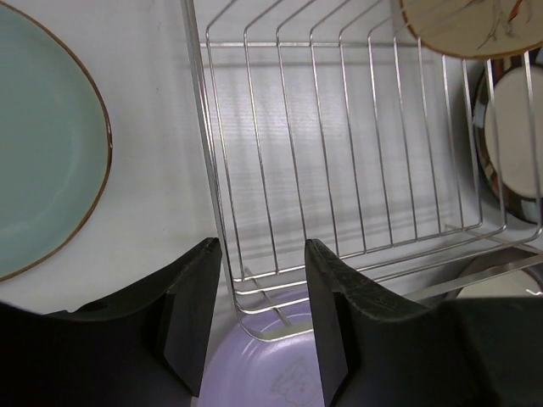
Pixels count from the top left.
Prompt: What's the z-distance of the point at (260, 259) from the camera? No need to be exact.
Response: 30 cm or so.

Prompt: What's the z-distance of the point at (145, 97) from the camera? No need to be exact.
Response: 27 cm or so.

Prompt: What's the z-distance of the point at (513, 46) from the camera? No need to be exact.
Response: 25 cm or so.

